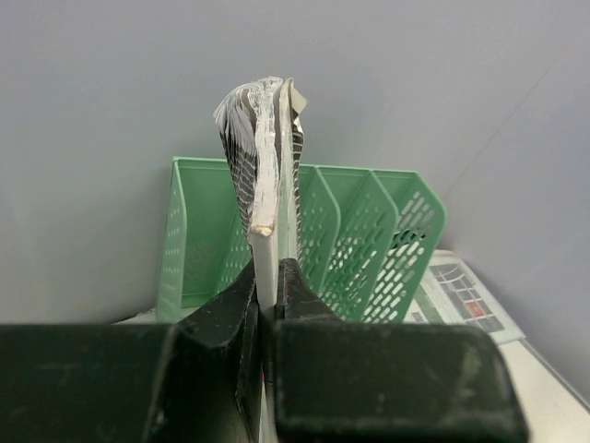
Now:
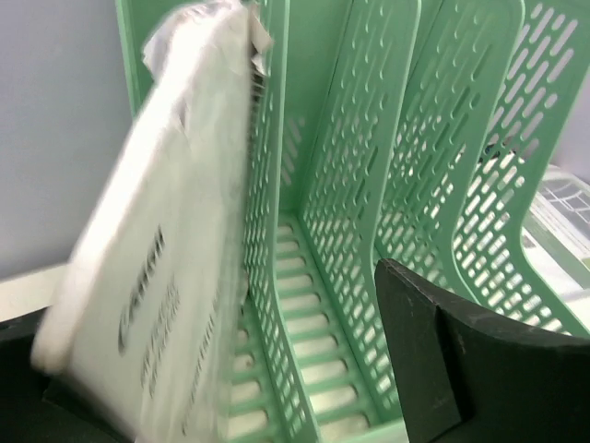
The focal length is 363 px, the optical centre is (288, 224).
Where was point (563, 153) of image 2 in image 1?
[457, 238]
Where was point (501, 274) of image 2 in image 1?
hidden
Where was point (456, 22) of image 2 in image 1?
[367, 204]
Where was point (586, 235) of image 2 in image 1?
[459, 311]
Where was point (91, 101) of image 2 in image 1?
[133, 237]
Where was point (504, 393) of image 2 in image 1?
on the gripper
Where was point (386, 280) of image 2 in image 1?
on the gripper
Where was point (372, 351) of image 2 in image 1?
hidden
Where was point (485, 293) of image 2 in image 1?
hidden
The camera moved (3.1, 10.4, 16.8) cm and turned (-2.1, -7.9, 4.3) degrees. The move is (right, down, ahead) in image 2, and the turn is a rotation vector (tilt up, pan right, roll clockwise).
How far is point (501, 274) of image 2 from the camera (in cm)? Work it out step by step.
Match in image 1: hidden, so can't triangulate
Estimated depth ≈ 37.3 cm
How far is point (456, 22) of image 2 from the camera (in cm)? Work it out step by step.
Match in image 1: (367, 204)
Lens distortion: small
Corrected for the turn = (367, 204) rotated by (2.1, 7.9, -4.3) degrees = (419, 181)
Disparity in y = 181 - 22 = 159 px
Pixels from centre = 181 - 224 = -43 px
Depth = (focal length * move down - pixels from centre * move ahead) / disparity = (363 * 10.4 - (-43) * 16.8) / 159 = (3775.2 - (-722.4)) / 159 = 4497.6 / 159 = 28.3 cm
